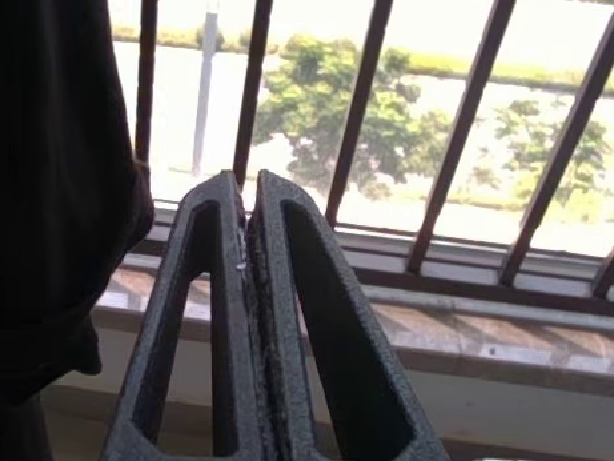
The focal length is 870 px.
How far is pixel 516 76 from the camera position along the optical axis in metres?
1.075

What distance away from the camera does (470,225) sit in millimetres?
1239

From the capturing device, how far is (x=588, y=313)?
1302mm

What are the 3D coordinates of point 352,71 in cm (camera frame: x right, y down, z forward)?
(4.8, -19.4, 107.6)

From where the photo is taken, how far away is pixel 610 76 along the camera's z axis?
3.541 feet

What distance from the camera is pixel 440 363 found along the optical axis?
1.266 m

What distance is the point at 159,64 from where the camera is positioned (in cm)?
106.1

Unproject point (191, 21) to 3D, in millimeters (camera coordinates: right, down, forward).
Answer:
(-143, -249, 1024)

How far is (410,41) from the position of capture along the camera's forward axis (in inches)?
41.12

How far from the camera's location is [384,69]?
106.9 cm

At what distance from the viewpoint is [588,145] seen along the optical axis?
1141mm

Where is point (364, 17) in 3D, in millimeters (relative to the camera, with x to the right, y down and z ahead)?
(60, -246, 1024)
